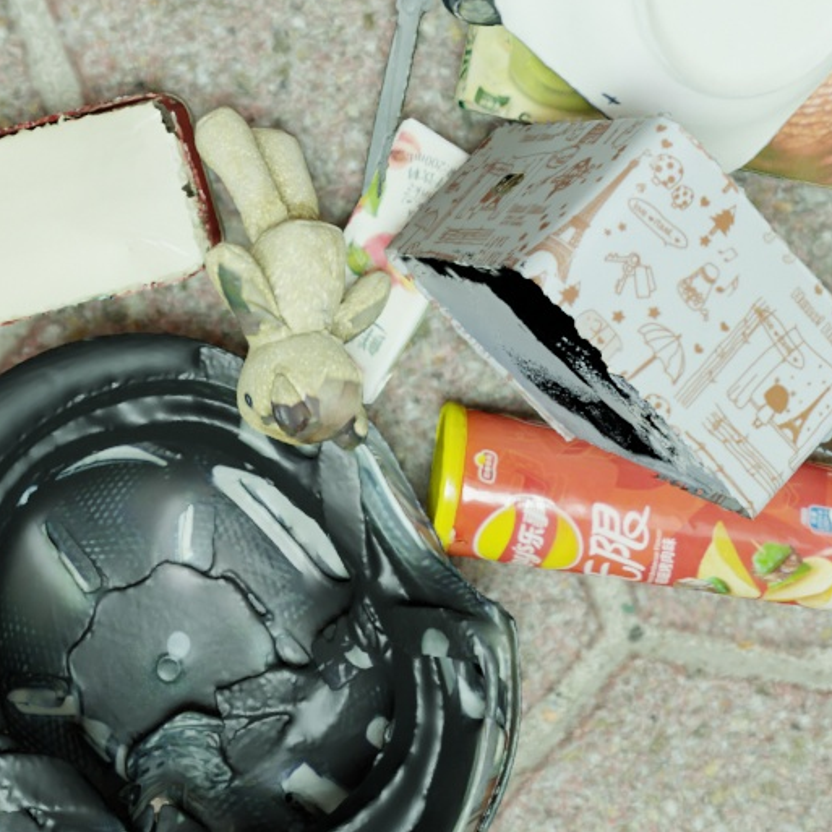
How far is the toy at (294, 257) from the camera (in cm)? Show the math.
Edge pixels: (235, 111), (309, 446)
True span ≈ 14.4 cm
Apparent span = √((309 − 235)² + (446 − 111)²) = 343 px
Focal length ≈ 1490 px
Depth = focal length × true span / apparent span = 1490 × 14.4 / 343 = 62.6 cm
